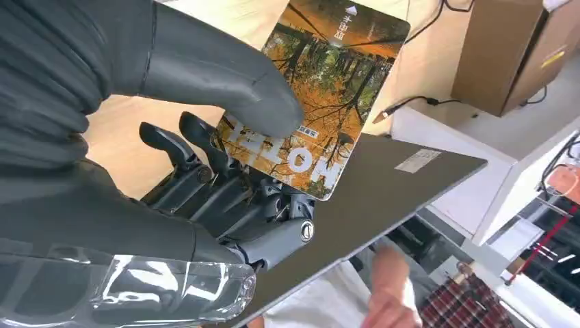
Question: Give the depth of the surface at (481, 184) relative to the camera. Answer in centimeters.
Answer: I'd say 49.2 centimeters.

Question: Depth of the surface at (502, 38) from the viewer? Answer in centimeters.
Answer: Its depth is about 53.8 centimeters.

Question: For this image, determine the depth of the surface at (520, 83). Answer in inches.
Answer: It's about 22.6 inches away.

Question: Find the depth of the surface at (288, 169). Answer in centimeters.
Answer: It's about 12.4 centimeters away.

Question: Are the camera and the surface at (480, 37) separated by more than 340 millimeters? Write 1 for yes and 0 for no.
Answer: 1

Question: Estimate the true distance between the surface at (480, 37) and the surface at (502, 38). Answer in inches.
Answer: Straight line: 1.6 inches.

